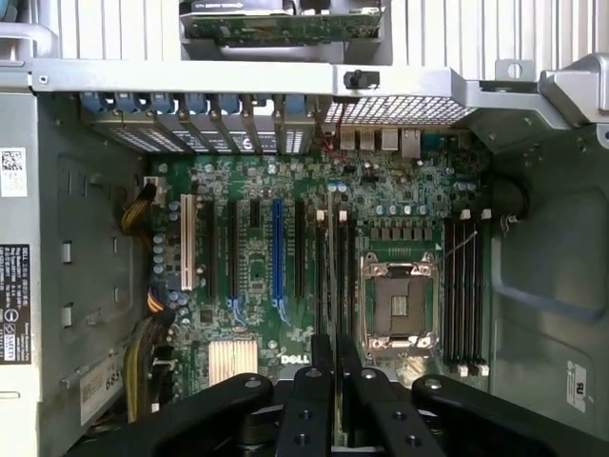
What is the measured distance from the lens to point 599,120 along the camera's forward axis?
0.703ft

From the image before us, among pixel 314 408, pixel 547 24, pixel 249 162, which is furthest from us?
pixel 547 24

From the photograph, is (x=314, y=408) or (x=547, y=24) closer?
(x=314, y=408)

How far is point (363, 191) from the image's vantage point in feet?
1.17

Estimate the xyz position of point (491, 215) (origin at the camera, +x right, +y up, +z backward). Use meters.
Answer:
(0.182, 0.017, -0.361)

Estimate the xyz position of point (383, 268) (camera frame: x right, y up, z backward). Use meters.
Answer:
(0.076, -0.034, -0.356)

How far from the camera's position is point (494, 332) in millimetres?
359

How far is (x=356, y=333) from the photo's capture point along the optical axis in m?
0.35

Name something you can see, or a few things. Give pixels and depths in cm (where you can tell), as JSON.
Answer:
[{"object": "empty processor socket", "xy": [399, 309], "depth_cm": 35.8}, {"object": "ram", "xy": [334, 286]}]

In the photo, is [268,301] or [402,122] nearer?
[402,122]

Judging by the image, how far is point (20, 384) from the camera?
199 mm

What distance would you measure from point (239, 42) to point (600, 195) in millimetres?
301

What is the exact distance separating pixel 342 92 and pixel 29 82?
164 mm

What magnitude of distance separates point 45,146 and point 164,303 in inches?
7.04

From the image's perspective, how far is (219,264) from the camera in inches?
13.83

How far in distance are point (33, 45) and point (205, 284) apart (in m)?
0.22

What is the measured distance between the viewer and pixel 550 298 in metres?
0.28

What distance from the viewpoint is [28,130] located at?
19.7 centimetres
